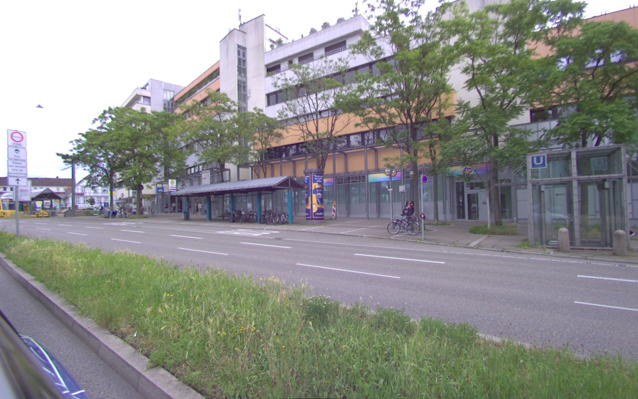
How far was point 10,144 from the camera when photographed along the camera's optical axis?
39.2ft

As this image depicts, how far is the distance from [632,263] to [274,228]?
715 inches

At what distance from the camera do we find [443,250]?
1292 cm

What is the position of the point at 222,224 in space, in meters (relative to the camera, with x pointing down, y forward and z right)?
(2.18, 28.37, -7.82)

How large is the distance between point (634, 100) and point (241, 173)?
38102 millimetres

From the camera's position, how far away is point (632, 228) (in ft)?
35.5

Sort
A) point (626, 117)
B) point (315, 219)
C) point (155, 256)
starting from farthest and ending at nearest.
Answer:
point (315, 219)
point (626, 117)
point (155, 256)

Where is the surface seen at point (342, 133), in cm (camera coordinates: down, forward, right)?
(-650, 3402, 287)

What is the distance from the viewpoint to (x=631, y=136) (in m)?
12.3

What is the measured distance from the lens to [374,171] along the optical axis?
3081 centimetres

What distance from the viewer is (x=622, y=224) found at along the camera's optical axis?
11.5 metres

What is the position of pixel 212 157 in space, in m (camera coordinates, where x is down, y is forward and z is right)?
(-3.76, 31.60, -9.69)

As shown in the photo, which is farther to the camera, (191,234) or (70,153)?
(70,153)

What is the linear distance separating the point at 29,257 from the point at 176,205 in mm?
45868

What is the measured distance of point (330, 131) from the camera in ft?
101

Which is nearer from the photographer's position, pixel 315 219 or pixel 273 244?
pixel 273 244

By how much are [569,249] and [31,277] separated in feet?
48.6

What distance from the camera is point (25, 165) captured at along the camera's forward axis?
1226 centimetres

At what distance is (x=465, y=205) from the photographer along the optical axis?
31738 millimetres

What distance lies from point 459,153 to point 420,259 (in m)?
8.35

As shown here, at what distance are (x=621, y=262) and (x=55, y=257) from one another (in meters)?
14.8

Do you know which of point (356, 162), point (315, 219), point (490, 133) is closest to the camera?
point (490, 133)

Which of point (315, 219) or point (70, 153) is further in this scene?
point (70, 153)
